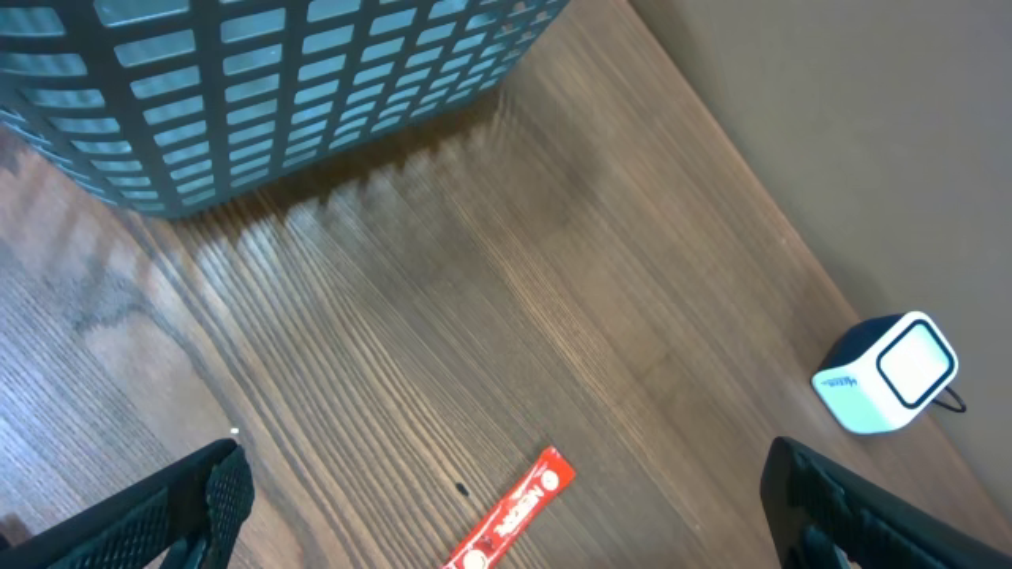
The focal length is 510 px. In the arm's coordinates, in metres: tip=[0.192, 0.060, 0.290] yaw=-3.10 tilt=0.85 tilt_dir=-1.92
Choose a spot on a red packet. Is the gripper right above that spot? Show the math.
Red packet: at (549, 476)
Spot straight below the gripper: (332, 452)
Gap right in the image: about 0.171 m
Gap up in the image: about -0.018 m
Image right, in the arm's axes = (cos(yaw), sin(yaw)) = (cos(-3.10), sin(-3.10)) = (-0.999, -0.042)
Image up, in the arm's axes = (-sin(yaw), cos(yaw)) = (0.042, -0.999)
Move = gap right * image right + gap up * image up = 0.171 * (-0.999, -0.042) + (-0.018) * (0.042, -0.999) = (-0.172, 0.011) m
Goal = tip + move = (0.192, 0.060) + (-0.172, 0.011) = (0.020, 0.071) m
Distance to move = sqrt((-0.172)^2 + 0.011^2) = 0.172 m
Lined up (within 0.02 m)? 0.172 >= 0.02, so no
